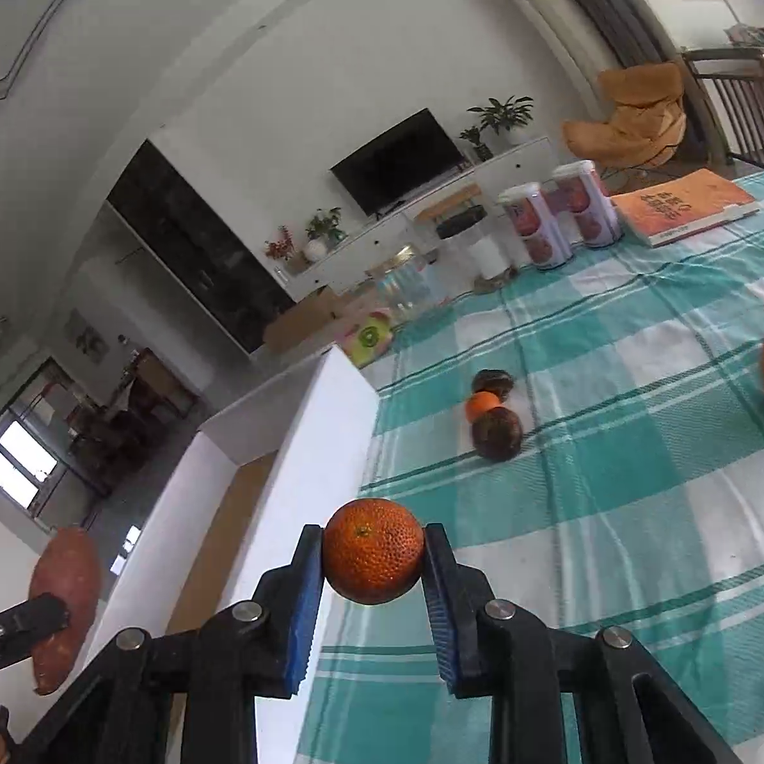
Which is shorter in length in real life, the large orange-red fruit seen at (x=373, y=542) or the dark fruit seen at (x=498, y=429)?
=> the large orange-red fruit
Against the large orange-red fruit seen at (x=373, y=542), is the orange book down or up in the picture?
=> up
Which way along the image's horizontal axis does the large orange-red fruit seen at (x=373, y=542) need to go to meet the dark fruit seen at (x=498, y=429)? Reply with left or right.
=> right
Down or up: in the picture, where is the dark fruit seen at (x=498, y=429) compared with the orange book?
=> down
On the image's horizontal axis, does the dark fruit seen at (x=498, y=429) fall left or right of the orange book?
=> left
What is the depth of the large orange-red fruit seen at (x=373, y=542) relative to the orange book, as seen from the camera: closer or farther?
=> closer
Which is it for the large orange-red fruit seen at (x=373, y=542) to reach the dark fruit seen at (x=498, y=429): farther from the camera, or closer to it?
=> farther
